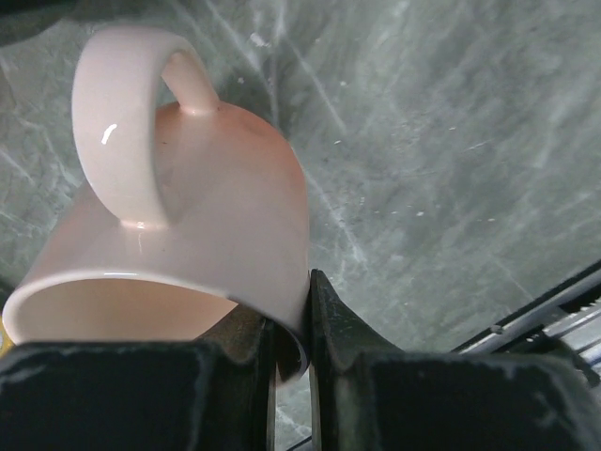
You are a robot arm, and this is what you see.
Query: How far back from the lens is the surface at (x=454, y=173)?
[a] 20.5cm
[b] 34.9cm
Result: a
Query: hey which is further back, the surface at (x=592, y=272) or the surface at (x=414, y=147)
[a] the surface at (x=592, y=272)
[b] the surface at (x=414, y=147)
Result: a
Query: Pick the farther one: the surface at (x=342, y=124) or the surface at (x=502, y=311).
[a] the surface at (x=502, y=311)
[b] the surface at (x=342, y=124)
Result: a
